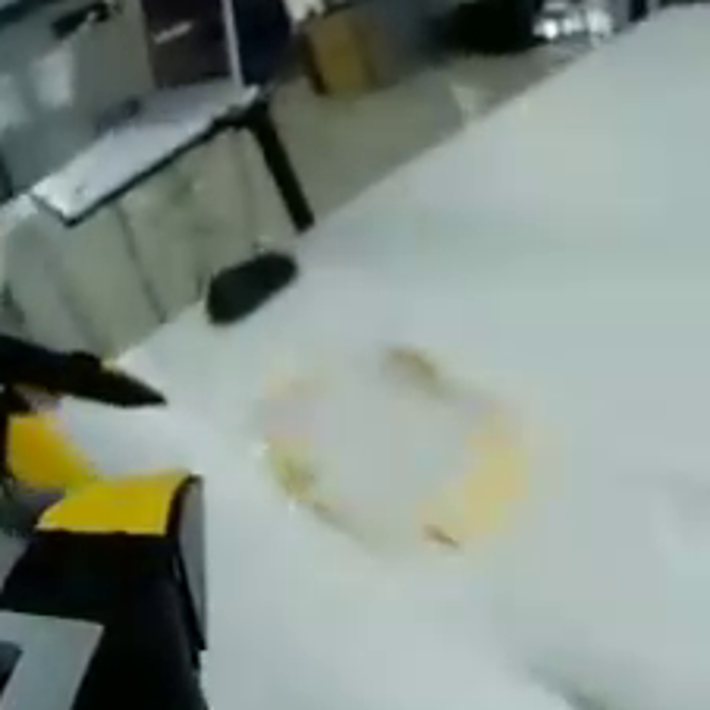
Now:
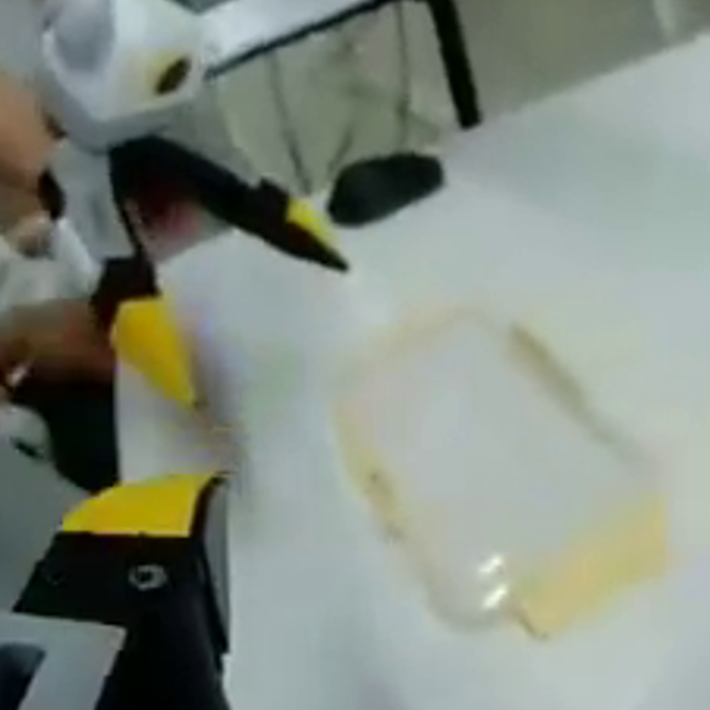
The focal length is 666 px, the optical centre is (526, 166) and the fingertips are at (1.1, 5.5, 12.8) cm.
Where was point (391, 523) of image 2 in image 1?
[319, 503]
